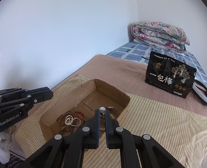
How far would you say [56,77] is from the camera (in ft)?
1.44

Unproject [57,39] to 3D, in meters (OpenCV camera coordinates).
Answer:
(-0.228, -0.228, 0.370)

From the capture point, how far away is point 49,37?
0.33 meters

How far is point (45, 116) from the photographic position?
23.2cm

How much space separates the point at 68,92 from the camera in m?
0.38

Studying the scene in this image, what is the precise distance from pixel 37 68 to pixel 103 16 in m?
0.60

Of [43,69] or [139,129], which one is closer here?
[139,129]

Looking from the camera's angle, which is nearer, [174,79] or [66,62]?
[174,79]

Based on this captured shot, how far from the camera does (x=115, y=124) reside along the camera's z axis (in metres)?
0.09

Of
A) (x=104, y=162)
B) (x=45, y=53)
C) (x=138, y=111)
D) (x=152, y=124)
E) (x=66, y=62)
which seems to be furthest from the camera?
(x=66, y=62)

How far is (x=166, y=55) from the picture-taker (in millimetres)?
288

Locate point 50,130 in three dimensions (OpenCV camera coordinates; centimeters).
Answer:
(-18.0, 15.5, 23.2)

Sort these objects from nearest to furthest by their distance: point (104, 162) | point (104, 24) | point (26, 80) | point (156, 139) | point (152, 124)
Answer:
point (104, 162) < point (156, 139) < point (152, 124) < point (26, 80) < point (104, 24)

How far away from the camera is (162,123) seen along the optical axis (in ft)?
0.74

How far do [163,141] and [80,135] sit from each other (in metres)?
0.26

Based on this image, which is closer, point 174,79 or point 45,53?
point 174,79

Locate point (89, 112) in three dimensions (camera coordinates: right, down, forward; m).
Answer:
(-0.047, 0.098, 0.290)

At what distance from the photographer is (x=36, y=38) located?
0.28 metres

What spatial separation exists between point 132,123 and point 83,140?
0.752ft

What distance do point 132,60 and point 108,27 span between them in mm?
357

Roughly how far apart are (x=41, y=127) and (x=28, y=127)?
164mm

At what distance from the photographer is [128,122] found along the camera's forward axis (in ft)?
0.83

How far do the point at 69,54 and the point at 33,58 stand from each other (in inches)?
8.30
